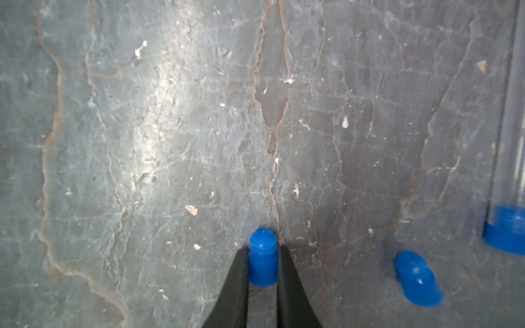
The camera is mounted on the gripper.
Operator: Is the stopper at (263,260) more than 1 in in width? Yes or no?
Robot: No.
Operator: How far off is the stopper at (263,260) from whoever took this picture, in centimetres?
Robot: 8.9 cm.
